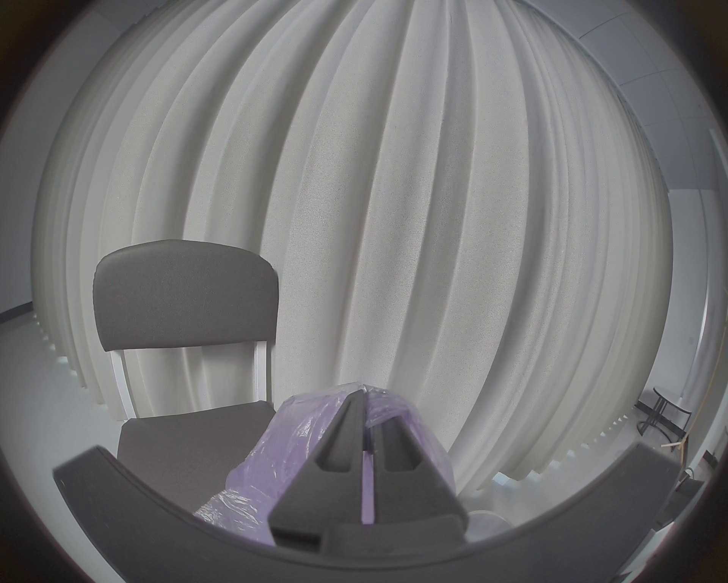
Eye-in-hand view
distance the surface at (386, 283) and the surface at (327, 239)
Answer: Straight-line distance, the surface at (386, 283) to the surface at (327, 239): 14.1 cm.
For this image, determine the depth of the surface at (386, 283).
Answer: The depth of the surface at (386, 283) is 35.8 cm.
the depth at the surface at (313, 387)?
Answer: The picture puts the surface at (313, 387) at a depth of 43.7 cm.
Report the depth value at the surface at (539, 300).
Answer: From where the picture was taken, the surface at (539, 300) is about 34.0 cm away.
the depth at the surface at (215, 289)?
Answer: The camera's distance to the surface at (215, 289) comes out to 33.4 cm.
